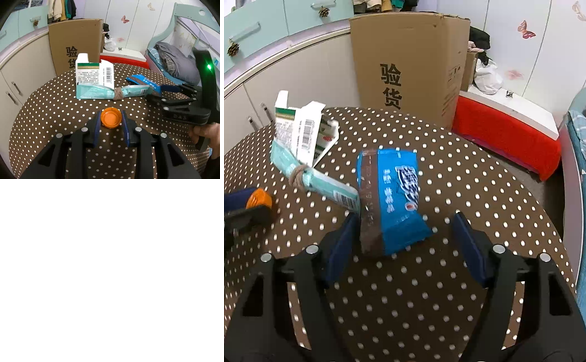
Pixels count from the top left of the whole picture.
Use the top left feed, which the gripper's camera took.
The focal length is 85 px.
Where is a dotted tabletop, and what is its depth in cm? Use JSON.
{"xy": [41, 110], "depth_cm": 11.6}
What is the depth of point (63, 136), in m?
0.06
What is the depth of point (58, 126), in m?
0.11
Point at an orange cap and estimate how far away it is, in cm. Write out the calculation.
Location: (111, 117)
Edge pixels: (111, 106), (111, 128)
Apparent size = 128 - 106 = 22 px
Real size: about 3.2 cm
Depth = focal length * real size / apparent size = 85 * 3.2 / 22 = 12.4 cm
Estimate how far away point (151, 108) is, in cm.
16.0
